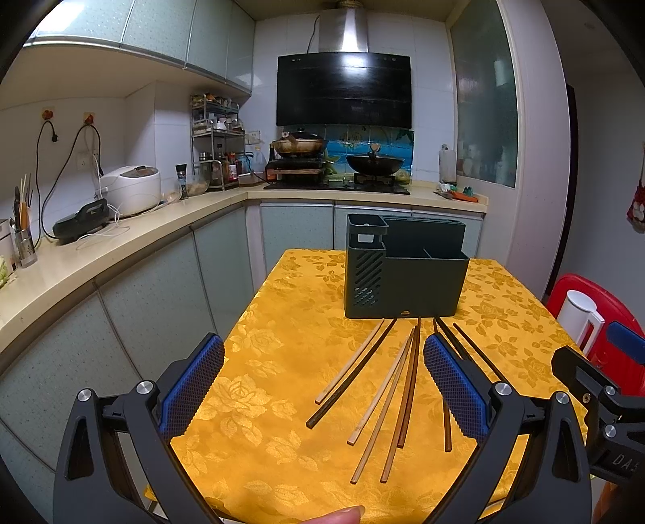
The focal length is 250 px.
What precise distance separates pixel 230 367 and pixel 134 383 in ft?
1.54

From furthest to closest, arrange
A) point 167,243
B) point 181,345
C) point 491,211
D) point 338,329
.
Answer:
1. point 491,211
2. point 181,345
3. point 167,243
4. point 338,329

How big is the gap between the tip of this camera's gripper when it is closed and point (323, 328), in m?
0.27

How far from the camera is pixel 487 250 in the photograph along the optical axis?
99.9 centimetres

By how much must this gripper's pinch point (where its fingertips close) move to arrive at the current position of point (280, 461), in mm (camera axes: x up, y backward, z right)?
(-158, -59, -41)

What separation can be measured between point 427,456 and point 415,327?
0.23m

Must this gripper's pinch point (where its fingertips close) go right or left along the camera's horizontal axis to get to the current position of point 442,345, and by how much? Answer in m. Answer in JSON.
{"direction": "right", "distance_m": 0.052}

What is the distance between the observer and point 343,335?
0.38 m

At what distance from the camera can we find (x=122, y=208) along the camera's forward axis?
75.2 cm

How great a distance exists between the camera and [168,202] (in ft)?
3.24

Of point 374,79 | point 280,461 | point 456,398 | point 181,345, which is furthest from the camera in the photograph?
point 374,79

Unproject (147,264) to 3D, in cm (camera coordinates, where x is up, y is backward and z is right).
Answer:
(1.0, -57.4, -49.0)

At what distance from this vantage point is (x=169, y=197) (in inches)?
39.39

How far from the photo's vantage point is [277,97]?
1.29 metres

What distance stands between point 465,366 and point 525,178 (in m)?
1.02

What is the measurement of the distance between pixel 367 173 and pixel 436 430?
1.26m

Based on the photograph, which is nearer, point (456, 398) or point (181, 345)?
point (456, 398)

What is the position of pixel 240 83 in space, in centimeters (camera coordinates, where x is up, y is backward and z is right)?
(119.2, -121.7, -52.9)

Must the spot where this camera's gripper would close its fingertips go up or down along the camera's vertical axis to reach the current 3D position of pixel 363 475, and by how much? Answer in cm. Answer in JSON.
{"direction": "down", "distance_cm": 16.4}

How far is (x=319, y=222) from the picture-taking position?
1.17 meters

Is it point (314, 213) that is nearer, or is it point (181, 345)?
point (181, 345)

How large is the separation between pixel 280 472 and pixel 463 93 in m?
1.83

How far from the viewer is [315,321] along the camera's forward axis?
0.41 meters

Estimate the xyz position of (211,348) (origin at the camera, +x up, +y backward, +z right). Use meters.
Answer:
(-0.035, -0.097, -0.048)

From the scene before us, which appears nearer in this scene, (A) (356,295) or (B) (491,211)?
(A) (356,295)

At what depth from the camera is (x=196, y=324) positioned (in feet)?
2.72

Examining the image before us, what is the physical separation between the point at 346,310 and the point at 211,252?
2.318 ft
